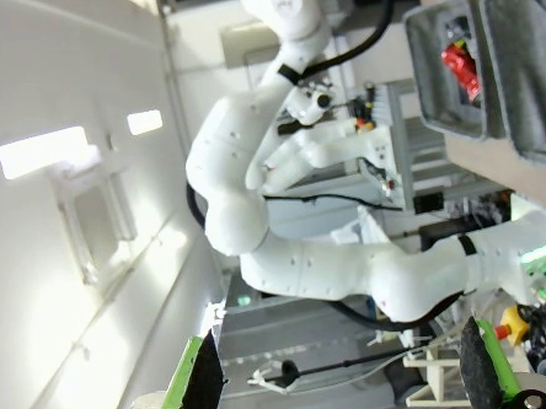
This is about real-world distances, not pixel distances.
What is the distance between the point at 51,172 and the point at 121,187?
975 mm

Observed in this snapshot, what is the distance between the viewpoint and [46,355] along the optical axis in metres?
1.969

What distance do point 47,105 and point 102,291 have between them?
4.057ft

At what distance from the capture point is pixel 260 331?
518.4 cm

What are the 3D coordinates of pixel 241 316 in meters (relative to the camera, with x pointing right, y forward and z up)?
(-0.405, 5.518, -1.393)

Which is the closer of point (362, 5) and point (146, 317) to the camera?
point (362, 5)

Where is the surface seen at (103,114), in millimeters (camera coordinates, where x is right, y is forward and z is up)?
(-1345, 3362, 710)

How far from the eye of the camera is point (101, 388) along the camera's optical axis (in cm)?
236.7

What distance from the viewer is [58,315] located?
2188 mm

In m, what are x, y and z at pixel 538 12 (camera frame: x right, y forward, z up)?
(0.321, 0.454, 0.243)

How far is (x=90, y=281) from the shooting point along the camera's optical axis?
259.4 centimetres

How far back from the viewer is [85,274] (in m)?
2.571

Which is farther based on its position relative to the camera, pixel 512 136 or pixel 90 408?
pixel 90 408

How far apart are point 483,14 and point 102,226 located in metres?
2.906

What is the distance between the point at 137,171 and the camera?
12.687ft

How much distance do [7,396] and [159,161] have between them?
3183 millimetres

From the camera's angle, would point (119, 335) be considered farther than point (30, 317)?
Yes

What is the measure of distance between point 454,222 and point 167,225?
2729 millimetres

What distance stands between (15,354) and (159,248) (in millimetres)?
2224

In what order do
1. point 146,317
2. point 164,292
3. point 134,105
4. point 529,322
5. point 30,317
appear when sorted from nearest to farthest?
1. point 529,322
2. point 30,317
3. point 146,317
4. point 164,292
5. point 134,105

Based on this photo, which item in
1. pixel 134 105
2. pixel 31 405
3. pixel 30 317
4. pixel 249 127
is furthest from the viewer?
pixel 134 105

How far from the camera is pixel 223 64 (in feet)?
18.874

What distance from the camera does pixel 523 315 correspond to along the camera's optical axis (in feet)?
3.028
